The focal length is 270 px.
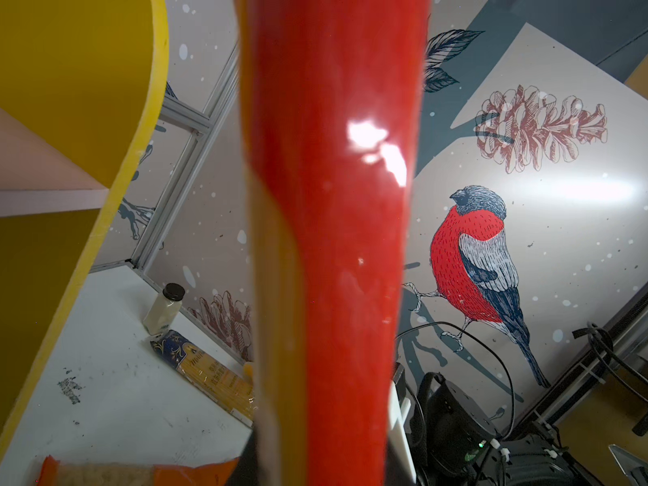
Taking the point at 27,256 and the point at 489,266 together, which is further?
the point at 489,266

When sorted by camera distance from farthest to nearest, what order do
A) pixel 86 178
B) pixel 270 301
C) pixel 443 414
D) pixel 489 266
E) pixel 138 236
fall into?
1. pixel 138 236
2. pixel 489 266
3. pixel 86 178
4. pixel 443 414
5. pixel 270 301

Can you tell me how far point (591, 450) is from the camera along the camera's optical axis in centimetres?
64.5

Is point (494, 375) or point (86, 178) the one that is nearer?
point (86, 178)

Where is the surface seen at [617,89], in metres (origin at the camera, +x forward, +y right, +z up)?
(0.533, 0.562, 0.277)

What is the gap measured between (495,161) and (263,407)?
0.676 meters

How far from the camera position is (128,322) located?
0.579 m

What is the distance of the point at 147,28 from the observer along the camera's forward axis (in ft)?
0.444

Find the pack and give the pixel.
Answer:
(329, 252)

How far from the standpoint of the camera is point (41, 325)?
171mm

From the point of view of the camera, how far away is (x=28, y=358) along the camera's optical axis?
17.6cm

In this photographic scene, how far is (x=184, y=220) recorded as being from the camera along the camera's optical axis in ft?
2.478

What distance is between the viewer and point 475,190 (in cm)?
60.3

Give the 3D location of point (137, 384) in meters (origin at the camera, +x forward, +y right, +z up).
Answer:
(0.490, -0.339, -0.239)

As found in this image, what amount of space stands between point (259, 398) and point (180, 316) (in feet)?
2.389

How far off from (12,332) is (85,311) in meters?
0.465

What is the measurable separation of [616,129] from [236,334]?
0.959 metres

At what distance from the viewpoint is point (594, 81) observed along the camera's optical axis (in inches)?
21.13
